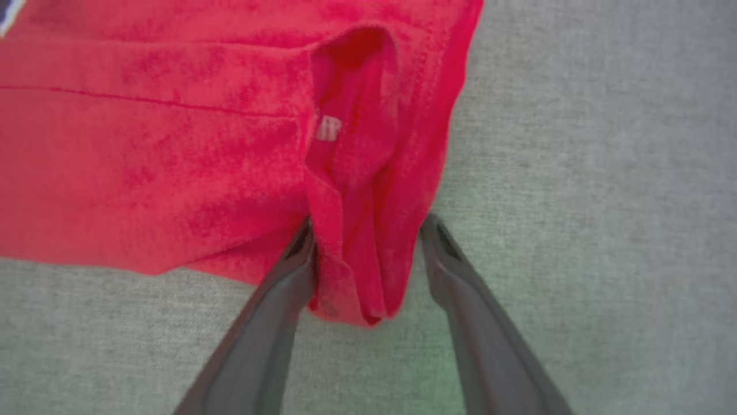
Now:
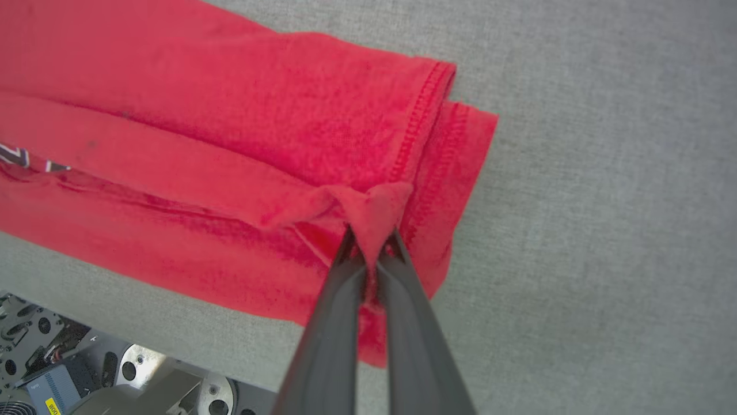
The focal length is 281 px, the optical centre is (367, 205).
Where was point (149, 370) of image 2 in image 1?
out of view
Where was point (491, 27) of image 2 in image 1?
[512, 218]
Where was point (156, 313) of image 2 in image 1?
out of view
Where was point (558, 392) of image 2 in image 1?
out of view
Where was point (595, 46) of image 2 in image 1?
[635, 222]
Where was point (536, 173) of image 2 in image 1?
[582, 386]
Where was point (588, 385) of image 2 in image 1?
out of view
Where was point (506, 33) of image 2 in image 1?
[532, 224]
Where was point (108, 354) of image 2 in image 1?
out of view
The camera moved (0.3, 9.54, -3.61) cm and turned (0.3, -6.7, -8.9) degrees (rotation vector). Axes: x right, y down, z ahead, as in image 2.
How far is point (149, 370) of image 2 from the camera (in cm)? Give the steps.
Same point in image 1: out of view, so can't triangulate
Depth: about 37.3 cm
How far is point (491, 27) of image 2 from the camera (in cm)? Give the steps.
Same point in image 1: (512, 218)
Lens distortion: small
Corrected for the turn = (512, 218) rotated by (-0.3, 6.7, 8.9) degrees = (552, 247)
Shift in y = 247 - 27 = 220 px
Pixels from centre = 247 - 205 = 42 px
Depth = (focal length * move down - pixels from centre * move ahead) / shift = (281 * 9.54 - 42 * (-3.61)) / 220 = (2680.74 - (-151.62)) / 220 = 2832.36 / 220 = 12.9 cm
